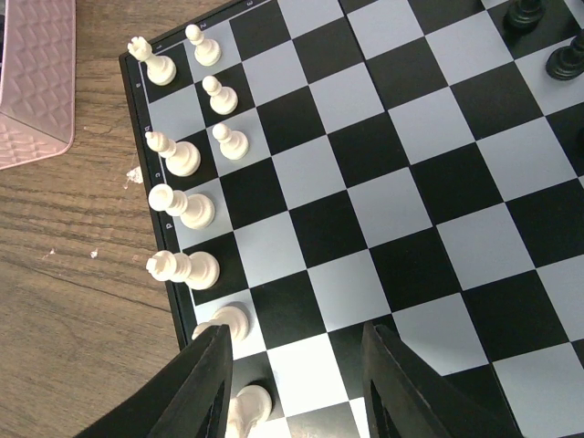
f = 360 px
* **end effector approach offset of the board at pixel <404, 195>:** 4 inches
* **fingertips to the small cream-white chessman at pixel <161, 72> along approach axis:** 6 inches
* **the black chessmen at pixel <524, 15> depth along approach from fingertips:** 5 inches
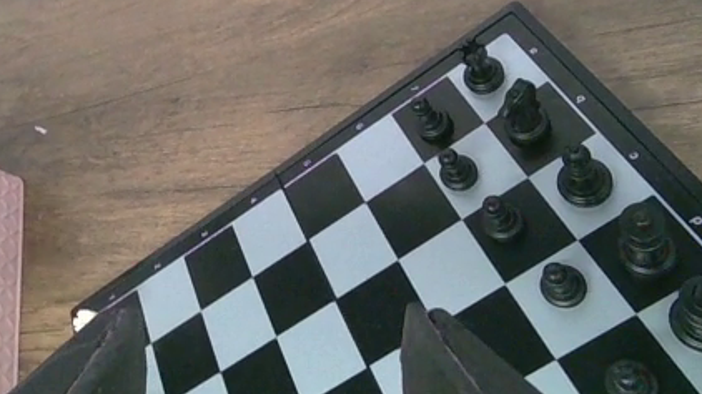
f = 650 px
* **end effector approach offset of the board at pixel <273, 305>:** 6 inches
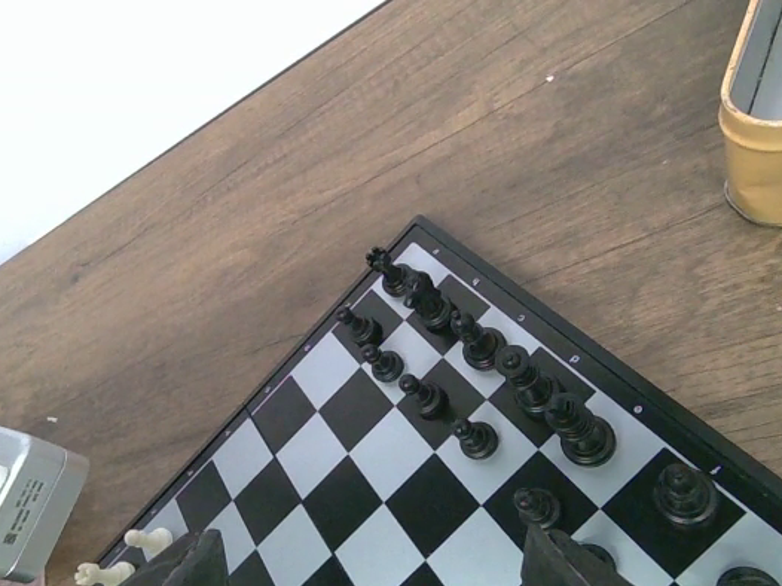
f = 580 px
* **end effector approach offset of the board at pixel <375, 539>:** 5 inches
